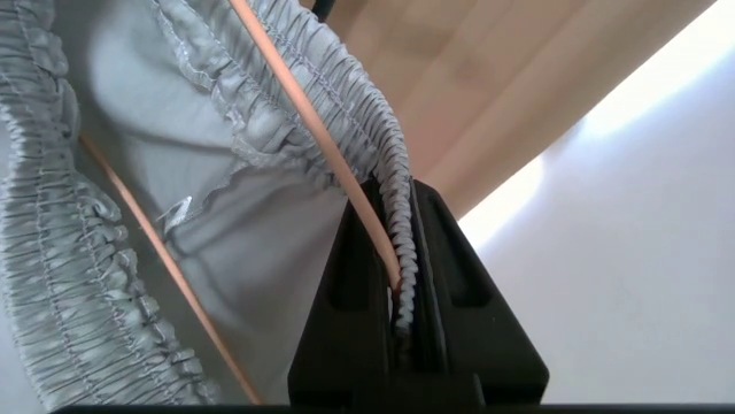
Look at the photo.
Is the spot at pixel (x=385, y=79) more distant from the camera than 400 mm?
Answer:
yes
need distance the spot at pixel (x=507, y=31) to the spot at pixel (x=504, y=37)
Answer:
approximately 12 mm
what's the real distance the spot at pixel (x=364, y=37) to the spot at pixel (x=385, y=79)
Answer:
approximately 112 mm
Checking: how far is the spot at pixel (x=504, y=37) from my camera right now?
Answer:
approximately 762 mm
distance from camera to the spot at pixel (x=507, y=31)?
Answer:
approximately 753 mm
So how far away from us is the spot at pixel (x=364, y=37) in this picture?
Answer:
approximately 747 mm
